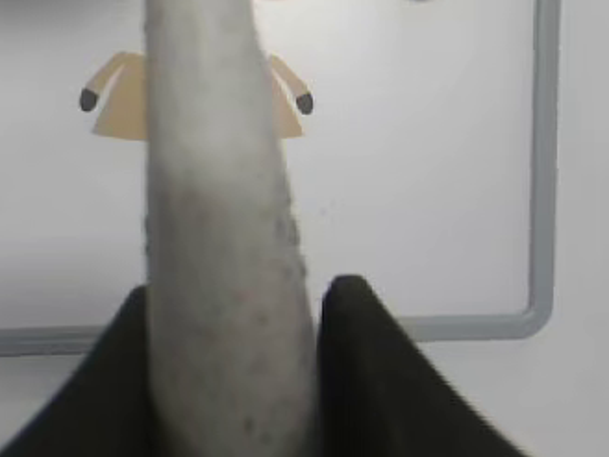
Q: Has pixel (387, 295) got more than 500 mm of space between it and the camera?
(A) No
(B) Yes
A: A
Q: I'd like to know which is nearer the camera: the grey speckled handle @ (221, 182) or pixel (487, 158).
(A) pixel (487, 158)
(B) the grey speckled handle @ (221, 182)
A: B
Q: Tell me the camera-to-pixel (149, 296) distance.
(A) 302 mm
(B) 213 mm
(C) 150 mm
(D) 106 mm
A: D
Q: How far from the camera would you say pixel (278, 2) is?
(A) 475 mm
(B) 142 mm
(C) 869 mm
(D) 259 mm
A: D
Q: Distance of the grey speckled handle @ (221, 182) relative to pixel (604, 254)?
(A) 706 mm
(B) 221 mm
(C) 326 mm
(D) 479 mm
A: B
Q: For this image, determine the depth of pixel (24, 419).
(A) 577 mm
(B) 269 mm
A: B
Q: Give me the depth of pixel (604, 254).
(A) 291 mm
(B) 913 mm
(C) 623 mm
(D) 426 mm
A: A
